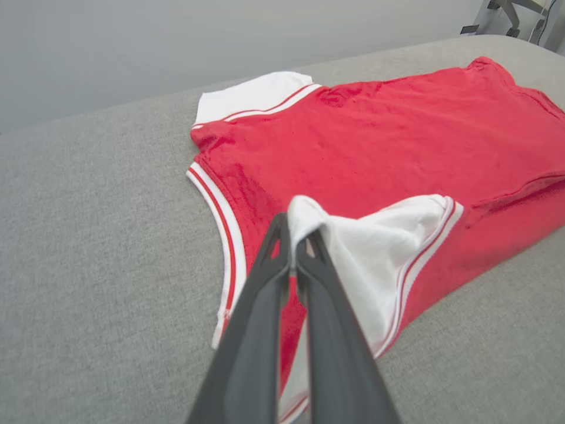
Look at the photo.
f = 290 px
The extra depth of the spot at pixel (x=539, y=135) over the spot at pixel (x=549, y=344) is 0.115 m.
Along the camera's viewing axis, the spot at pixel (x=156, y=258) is 0.215 m out.
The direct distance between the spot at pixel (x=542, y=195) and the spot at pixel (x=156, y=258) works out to 0.347 m.
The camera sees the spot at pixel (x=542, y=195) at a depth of 0.263 m.
